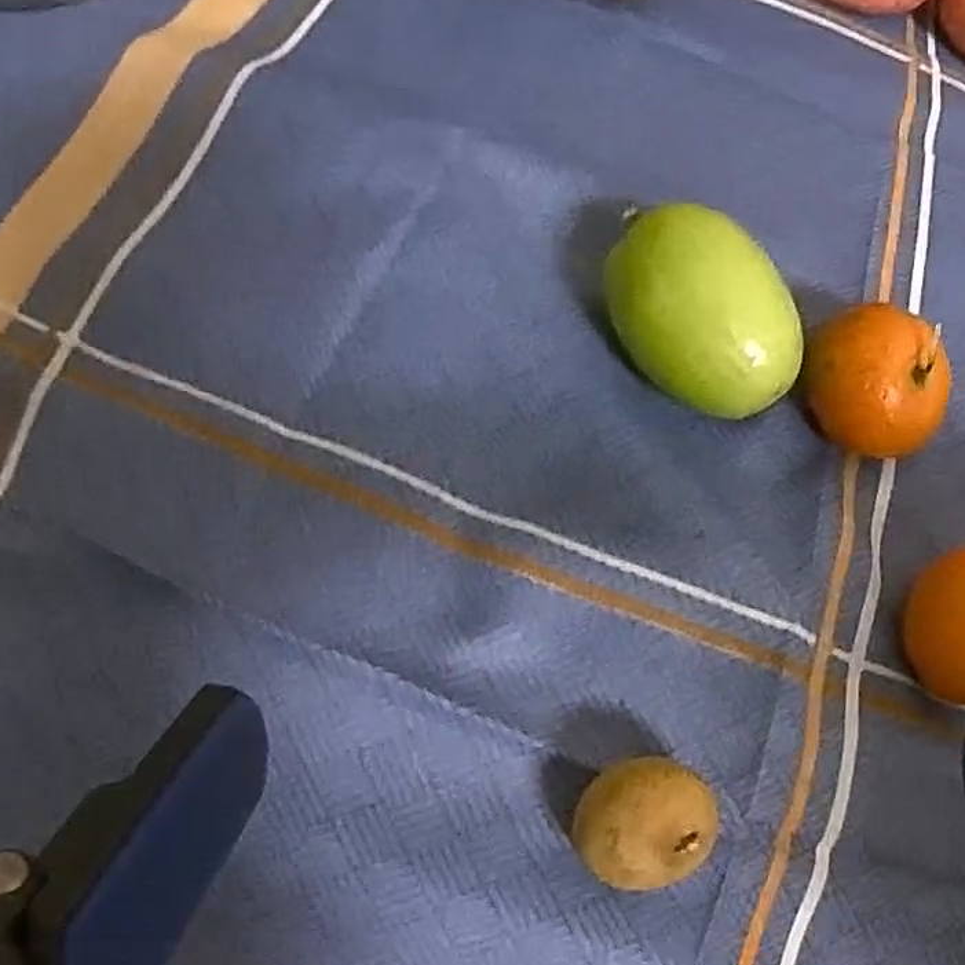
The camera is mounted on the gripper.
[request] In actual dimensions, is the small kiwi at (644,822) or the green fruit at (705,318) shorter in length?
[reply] the small kiwi
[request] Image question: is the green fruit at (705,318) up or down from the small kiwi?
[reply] up
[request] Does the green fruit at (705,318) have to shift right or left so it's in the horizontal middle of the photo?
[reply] left
